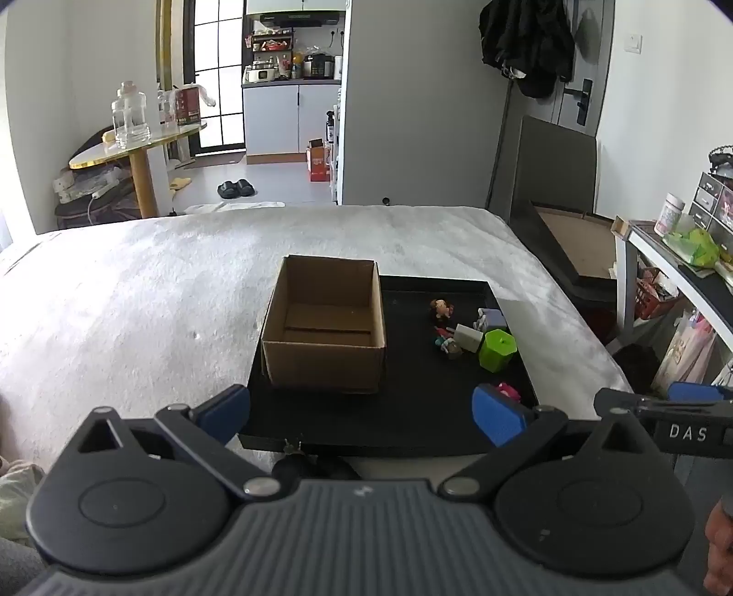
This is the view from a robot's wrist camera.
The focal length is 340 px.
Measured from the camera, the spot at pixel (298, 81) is 248.5 cm away.
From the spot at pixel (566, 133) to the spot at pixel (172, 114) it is 151.2 cm.
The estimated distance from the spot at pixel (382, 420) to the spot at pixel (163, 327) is 43.2 cm.
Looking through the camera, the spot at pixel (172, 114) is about 103.5 cm away.
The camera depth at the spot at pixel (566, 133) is 97.6 cm.
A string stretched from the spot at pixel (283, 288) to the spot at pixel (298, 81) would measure 276.5 cm.
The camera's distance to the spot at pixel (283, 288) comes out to 53.9 cm.
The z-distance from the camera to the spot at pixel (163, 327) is 55.9 cm.
